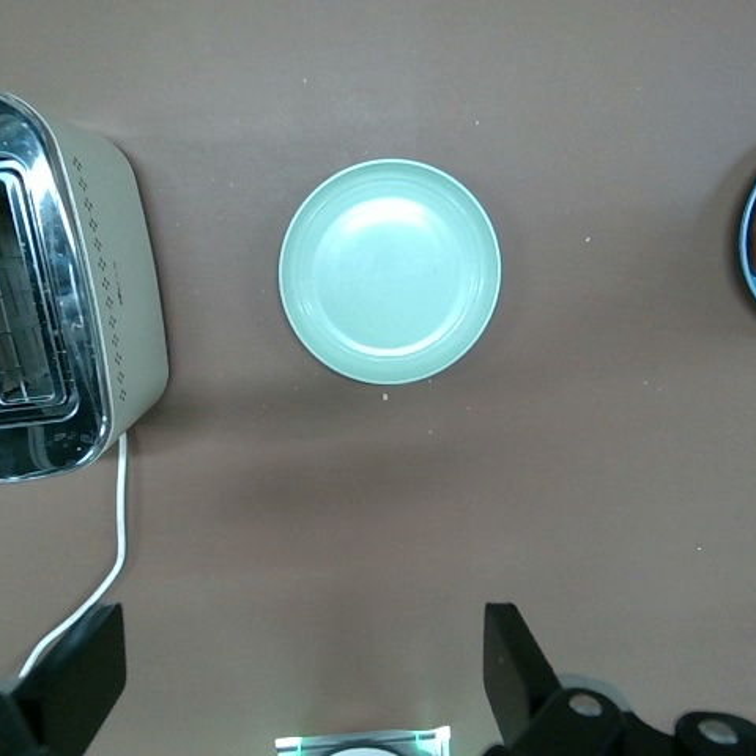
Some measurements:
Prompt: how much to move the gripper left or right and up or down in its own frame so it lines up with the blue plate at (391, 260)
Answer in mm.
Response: Move the gripper 52 mm right and 141 mm up.

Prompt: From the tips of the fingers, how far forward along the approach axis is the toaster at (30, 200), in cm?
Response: 22.0 cm along the approach axis.

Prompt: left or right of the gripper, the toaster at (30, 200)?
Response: I'm going with left.

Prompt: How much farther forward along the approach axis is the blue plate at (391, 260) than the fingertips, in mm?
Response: The blue plate at (391, 260): 409 mm.

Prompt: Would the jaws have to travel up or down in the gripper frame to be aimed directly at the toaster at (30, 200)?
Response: To aim directly at the toaster at (30, 200), the end effector must shift, in its own frame, up.

